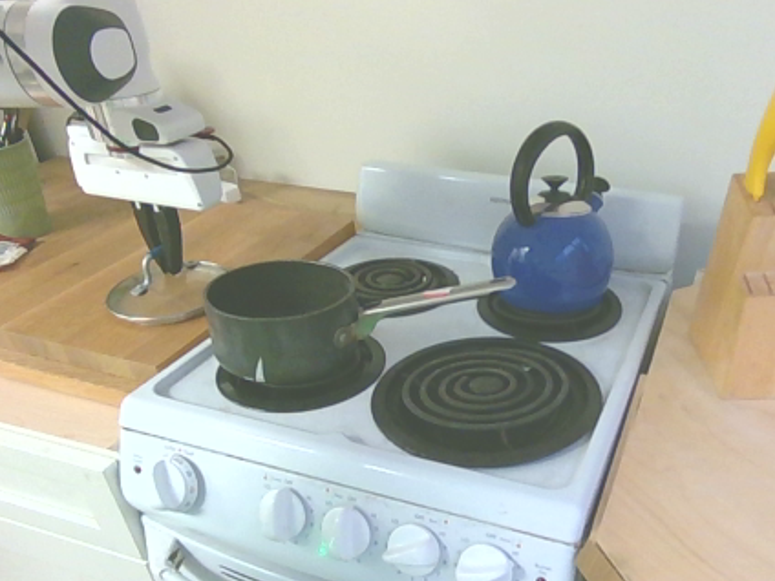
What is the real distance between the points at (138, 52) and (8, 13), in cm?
12.9
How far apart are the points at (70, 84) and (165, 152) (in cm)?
12.1
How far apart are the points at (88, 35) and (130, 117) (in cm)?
10.9
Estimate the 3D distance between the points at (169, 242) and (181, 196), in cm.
8.6
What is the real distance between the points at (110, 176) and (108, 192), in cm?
2.5
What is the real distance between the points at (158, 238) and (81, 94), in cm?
22.1
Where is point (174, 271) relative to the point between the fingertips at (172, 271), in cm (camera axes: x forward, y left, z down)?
-1.1, -0.7, 0.2
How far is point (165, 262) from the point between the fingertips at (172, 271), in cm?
2.1
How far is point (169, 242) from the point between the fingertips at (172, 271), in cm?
4.9
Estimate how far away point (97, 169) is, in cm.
84.4
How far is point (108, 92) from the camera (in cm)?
70.1
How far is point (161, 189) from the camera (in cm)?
81.9
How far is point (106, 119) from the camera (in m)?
0.765
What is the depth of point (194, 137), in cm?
79.8
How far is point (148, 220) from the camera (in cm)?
86.6
